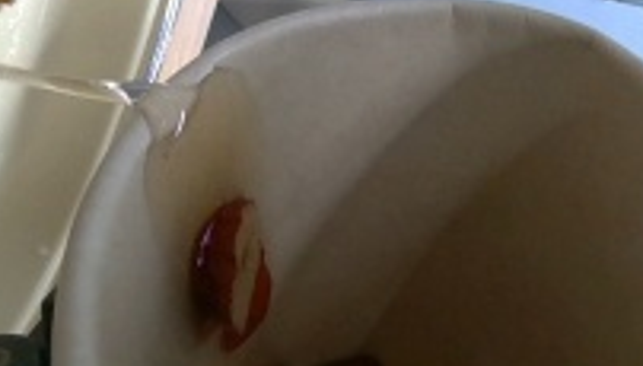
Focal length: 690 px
paper cup visible = Yes
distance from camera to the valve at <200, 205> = Not in frame
pixel <510, 205> camera range = 0.11 m
